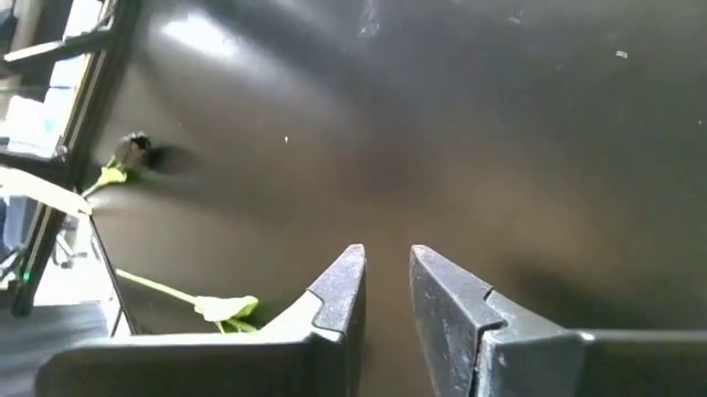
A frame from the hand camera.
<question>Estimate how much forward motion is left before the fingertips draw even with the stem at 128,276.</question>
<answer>24.9 cm</answer>
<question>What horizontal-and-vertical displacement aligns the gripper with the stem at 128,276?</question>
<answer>27.3 cm left, 16.7 cm down</answer>
